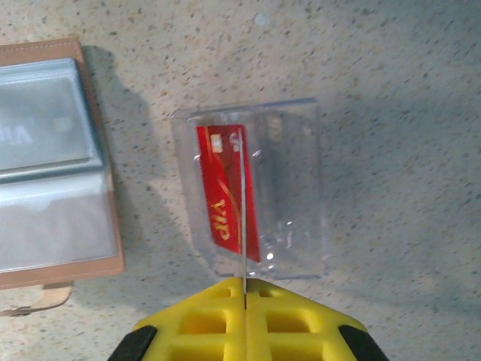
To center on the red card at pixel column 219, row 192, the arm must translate left.
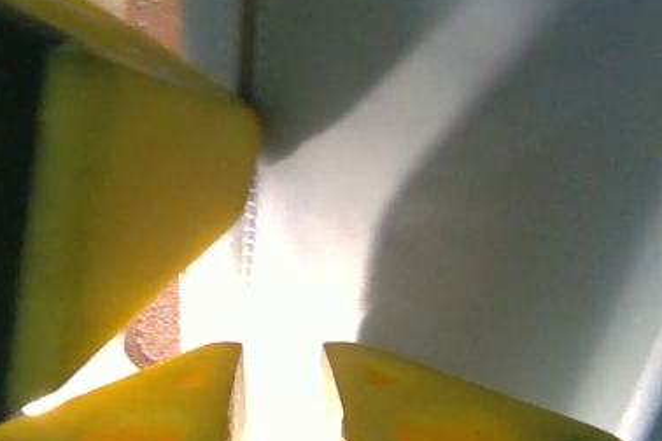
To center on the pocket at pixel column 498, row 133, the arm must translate right.
